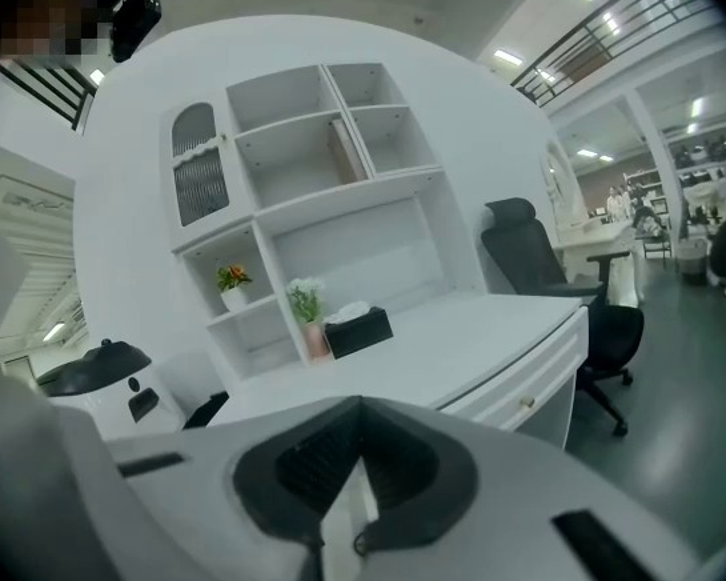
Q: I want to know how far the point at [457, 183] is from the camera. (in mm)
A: 930 millimeters
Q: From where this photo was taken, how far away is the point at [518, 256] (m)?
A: 0.87 meters
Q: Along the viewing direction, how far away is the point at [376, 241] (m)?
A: 0.87 meters
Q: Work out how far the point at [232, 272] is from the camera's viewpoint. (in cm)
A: 57 centimeters
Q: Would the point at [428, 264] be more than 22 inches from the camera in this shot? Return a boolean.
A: true
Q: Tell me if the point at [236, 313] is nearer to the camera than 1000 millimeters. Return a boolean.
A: true
